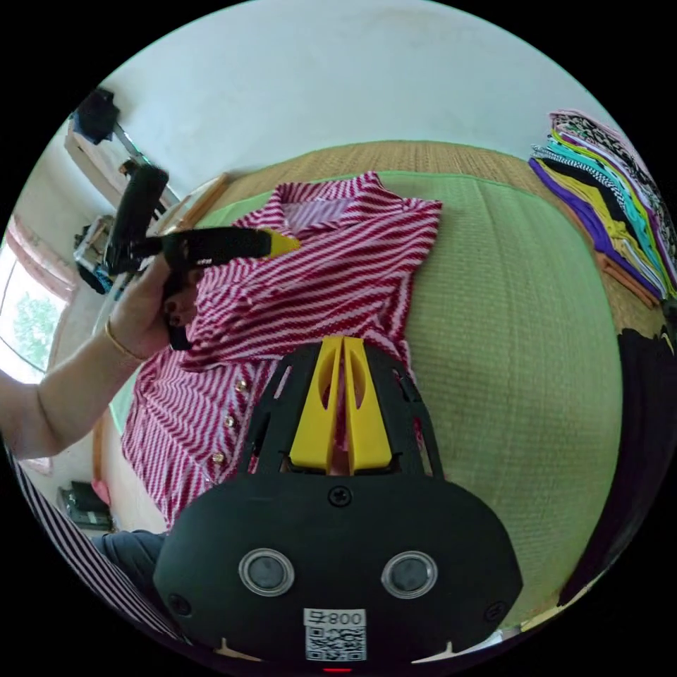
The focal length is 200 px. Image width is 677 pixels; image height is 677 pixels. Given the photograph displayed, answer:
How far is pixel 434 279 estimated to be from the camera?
21.9cm

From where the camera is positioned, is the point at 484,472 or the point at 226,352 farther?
the point at 226,352

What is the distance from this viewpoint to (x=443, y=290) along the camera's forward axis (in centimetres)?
21.0

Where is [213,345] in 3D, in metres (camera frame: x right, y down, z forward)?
(-0.187, 0.003, 0.264)

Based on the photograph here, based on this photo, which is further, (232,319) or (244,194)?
(244,194)

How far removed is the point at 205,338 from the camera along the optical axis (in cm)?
27.3

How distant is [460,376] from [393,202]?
0.988 feet

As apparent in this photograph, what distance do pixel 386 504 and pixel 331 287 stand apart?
0.241 m

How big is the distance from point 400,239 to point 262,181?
2.071 feet

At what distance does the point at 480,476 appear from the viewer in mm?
131

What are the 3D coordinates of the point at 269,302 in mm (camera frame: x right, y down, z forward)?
(-92, -56, 258)

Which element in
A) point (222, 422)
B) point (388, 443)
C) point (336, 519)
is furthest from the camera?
point (222, 422)

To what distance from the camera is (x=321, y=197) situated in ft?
1.188

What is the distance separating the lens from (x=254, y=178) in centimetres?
59.0

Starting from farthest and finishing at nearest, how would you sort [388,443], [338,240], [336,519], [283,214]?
[283,214], [338,240], [388,443], [336,519]

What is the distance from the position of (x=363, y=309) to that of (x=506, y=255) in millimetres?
223

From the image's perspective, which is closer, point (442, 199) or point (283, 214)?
point (442, 199)

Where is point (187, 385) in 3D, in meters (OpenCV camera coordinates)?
(-0.252, 0.070, 0.274)

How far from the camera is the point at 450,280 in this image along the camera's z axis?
212mm

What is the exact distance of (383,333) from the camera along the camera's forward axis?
0.202 m

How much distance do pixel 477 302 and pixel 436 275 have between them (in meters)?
0.060

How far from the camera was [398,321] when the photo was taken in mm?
207

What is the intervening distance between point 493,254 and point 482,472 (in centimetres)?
26.6
